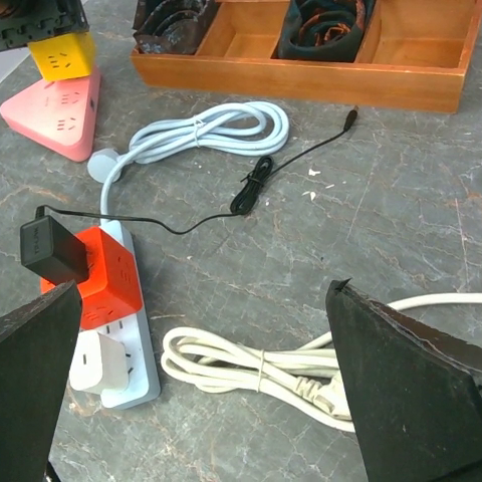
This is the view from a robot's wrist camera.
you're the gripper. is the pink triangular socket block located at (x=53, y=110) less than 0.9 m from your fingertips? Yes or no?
yes

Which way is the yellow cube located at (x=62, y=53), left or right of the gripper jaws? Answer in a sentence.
With respect to the fingers, the yellow cube located at (x=62, y=53) is located on the left.

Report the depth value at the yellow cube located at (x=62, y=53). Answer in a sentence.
The depth of the yellow cube located at (x=62, y=53) is 0.496 m.

